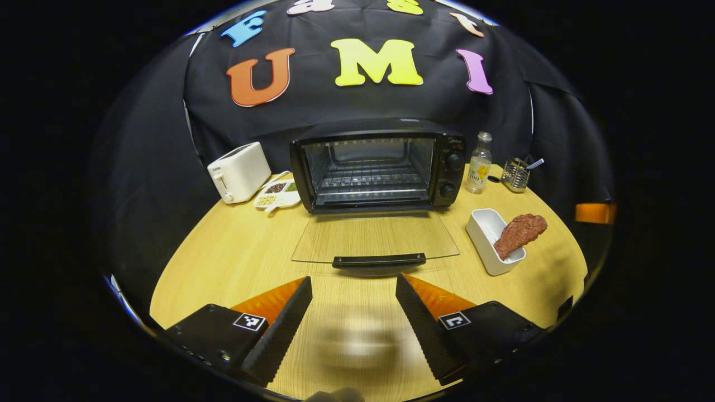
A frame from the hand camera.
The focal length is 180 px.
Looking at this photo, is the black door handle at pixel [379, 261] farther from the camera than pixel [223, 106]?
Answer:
No.
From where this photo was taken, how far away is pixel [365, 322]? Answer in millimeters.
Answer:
188 mm.
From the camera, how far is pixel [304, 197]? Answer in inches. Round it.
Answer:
14 in.
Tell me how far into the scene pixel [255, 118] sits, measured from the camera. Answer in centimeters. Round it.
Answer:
53 cm.
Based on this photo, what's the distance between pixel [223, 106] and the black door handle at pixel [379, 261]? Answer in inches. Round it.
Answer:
33 in.
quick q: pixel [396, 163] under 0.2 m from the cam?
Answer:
No.
